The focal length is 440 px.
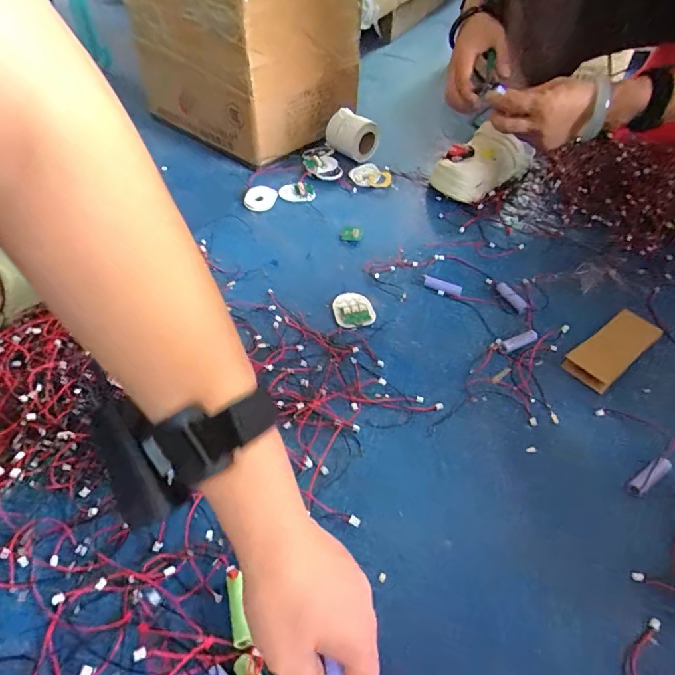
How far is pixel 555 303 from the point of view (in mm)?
565

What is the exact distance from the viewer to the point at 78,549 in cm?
36.1

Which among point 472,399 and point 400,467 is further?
point 472,399

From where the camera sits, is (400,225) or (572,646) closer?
(572,646)

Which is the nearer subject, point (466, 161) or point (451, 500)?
point (451, 500)

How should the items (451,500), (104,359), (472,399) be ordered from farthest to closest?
(472,399) → (451,500) → (104,359)

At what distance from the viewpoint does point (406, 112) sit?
1.023 meters

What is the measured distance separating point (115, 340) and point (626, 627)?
41.6 cm

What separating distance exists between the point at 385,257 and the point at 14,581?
1.727 ft

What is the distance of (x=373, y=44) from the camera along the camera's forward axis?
1207mm

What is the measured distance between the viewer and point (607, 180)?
2.290 feet

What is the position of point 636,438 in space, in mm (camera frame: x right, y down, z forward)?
(300, 101, 442)

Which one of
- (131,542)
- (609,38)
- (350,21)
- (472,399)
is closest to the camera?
(131,542)

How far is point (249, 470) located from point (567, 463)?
346 millimetres

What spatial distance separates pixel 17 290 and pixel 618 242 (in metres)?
0.813

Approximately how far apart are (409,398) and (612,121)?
0.410 meters

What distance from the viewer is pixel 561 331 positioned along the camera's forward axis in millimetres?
519

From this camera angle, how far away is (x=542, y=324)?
1.764ft

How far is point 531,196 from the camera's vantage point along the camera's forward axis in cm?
73.0

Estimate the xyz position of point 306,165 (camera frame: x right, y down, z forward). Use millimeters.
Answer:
(-54, -299, 764)

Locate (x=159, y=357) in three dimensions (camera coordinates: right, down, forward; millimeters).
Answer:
(-83, 9, 206)

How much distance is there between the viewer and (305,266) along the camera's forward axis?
63.6 cm

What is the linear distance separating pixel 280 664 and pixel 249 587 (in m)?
0.039
